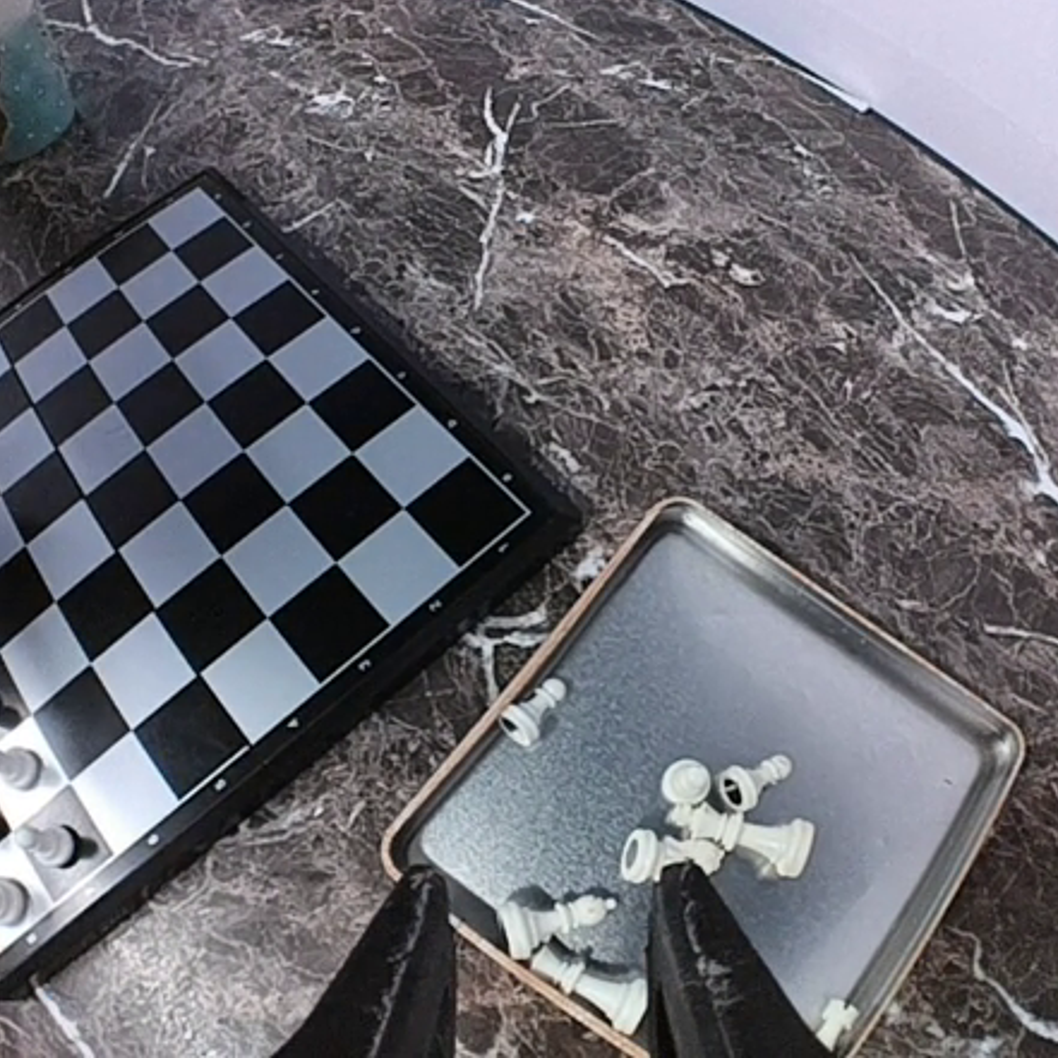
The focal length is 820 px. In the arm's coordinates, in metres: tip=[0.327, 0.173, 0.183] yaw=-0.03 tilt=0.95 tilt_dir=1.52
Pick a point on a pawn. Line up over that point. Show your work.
Pawn: pixel (531, 927)
Spot straight below the gripper: (537, 902)
Error right in the image ≈ -0.002 m
Error up in the image ≈ -0.008 m
Image right, in the arm's axes = (cos(yaw), sin(yaw)) = (cos(-0.03), sin(-0.03)) = (1.000, -0.030)
Image up, in the arm's axes = (-sin(yaw), cos(yaw)) = (0.030, 1.000)
Move = error right · image right + error up · image up = -0.002 · (1.000, -0.030) + (-0.008) · (0.030, 1.000) = (-0.002, -0.008) m
Target = tip + move = (0.327, 0.173) + (-0.002, -0.008) = (0.325, 0.165) m
Distance to move = √((-0.002)² + (-0.008)²) = 0.008 m
Lined up already (within 0.02 m)? 0.008 < 0.02, so yes
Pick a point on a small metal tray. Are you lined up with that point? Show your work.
Small metal tray: pixel (701, 651)
Spot straight below the gripper: (537, 902)
Error right in the image ≈ 0.058 m
Error up in the image ≈ 0.087 m
Image right, in the arm's axes = (cos(yaw), sin(yaw)) = (cos(-0.03), sin(-0.03)) = (1.000, -0.030)
Image up, in the arm's axes = (-sin(yaw), cos(yaw)) = (0.030, 1.000)
Move = error right · image right + error up · image up = 0.058 · (1.000, -0.030) + 0.087 · (0.030, 1.000) = (0.061, 0.085) m
Target = tip + move = (0.327, 0.173) + (0.061, 0.085) = (0.388, 0.258) m
Distance to move = √(0.061² + 0.085²) = 0.105 m
Lined up (within 0.02 m)? 0.105 ≥ 0.02, so no
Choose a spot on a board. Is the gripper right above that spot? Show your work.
Board: pixel (212, 512)
Spot straight below the gripper: (537, 902)
Error right in the image ≈ -0.123 m
Error up in the image ≈ 0.133 m
Image right, in the arm's axes = (cos(yaw), sin(yaw)) = (cos(-0.03), sin(-0.03)) = (1.000, -0.030)
Image up, in the arm's axes = (-sin(yaw), cos(yaw)) = (0.030, 1.000)
Move = error right · image right + error up · image up = -0.123 · (1.000, -0.030) + 0.133 · (0.030, 1.000) = (-0.119, 0.137) m
Target = tip + move = (0.327, 0.173) + (-0.119, 0.137) = (0.208, 0.310) m
Distance to move = √((-0.119)² + 0.137²) = 0.181 m
Lined up (within 0.02 m)? 0.181 ≥ 0.02, so no
